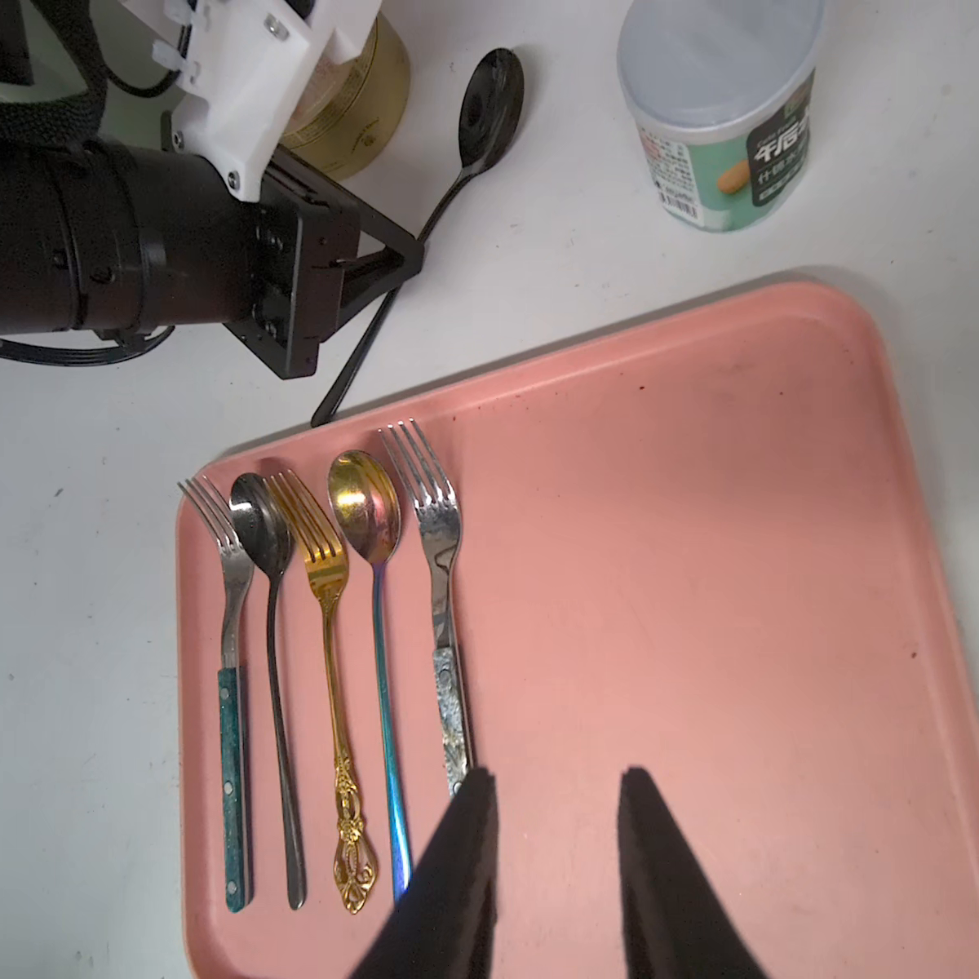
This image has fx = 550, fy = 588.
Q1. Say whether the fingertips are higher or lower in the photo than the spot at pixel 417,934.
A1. higher

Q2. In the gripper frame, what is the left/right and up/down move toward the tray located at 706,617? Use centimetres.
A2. right by 6.2 / down by 5.9

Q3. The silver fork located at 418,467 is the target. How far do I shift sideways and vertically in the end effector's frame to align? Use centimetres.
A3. left by 7.2 / down by 3.1

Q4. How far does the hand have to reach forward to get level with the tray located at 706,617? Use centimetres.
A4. 11.8

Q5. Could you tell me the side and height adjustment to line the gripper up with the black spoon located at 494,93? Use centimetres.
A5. left by 3.3 / up by 12.9

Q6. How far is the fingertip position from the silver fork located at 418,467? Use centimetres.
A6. 21.0

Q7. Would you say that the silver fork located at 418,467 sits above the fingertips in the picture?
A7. yes

